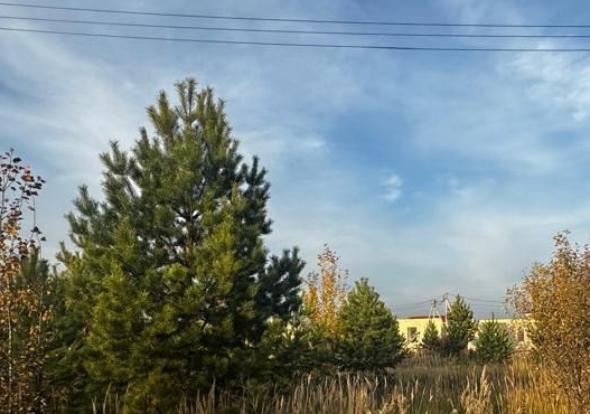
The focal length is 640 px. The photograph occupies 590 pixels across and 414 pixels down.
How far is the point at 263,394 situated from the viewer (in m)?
7.46

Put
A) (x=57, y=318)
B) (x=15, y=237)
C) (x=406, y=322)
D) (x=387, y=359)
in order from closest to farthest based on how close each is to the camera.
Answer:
(x=15, y=237) → (x=57, y=318) → (x=387, y=359) → (x=406, y=322)

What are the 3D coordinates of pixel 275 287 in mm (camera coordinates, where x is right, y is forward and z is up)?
(-202, 9146, -1171)

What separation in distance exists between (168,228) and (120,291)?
1.16 meters

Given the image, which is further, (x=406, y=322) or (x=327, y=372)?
(x=406, y=322)

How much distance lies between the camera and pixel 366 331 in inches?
776

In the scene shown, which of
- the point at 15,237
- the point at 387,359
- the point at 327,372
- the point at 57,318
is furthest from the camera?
the point at 387,359

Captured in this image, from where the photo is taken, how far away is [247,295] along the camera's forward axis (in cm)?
796

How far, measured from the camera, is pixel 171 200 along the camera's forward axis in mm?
8435

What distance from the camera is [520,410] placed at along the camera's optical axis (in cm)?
758

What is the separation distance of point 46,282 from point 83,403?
2.64m

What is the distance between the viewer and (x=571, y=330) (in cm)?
866

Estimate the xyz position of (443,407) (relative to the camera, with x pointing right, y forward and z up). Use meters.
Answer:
(2.12, 8.61, -2.87)

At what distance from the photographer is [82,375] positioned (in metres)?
7.90

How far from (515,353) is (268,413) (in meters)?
20.0

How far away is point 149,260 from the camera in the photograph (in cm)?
809

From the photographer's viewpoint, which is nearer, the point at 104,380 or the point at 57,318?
the point at 104,380

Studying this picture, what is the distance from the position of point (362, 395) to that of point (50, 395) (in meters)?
3.22

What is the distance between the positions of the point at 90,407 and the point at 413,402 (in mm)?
3560

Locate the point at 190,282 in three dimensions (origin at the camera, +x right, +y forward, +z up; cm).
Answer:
(-116, 789, -94)

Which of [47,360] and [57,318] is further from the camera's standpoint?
[57,318]

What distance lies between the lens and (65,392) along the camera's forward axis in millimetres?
7373

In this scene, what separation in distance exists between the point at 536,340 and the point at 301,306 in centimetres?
377
